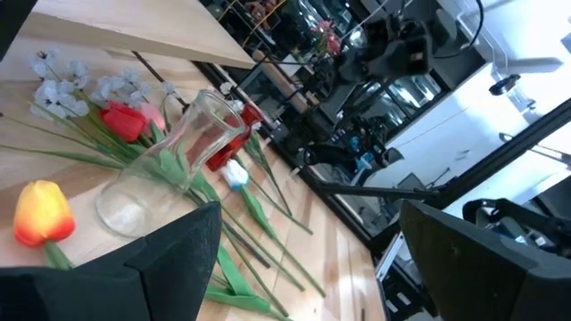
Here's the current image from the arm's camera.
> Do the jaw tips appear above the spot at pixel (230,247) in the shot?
yep
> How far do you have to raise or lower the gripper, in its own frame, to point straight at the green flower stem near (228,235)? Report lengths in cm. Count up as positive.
-14.5
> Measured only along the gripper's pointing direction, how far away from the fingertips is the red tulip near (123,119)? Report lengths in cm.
21.2
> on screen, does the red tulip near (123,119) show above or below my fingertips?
above
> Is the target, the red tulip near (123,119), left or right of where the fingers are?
left
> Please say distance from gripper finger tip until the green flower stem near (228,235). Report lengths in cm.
25.9
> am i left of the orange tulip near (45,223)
nope
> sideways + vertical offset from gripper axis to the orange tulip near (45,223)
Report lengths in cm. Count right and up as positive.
-17.1, -4.7
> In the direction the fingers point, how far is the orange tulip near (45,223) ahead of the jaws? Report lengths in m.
0.067
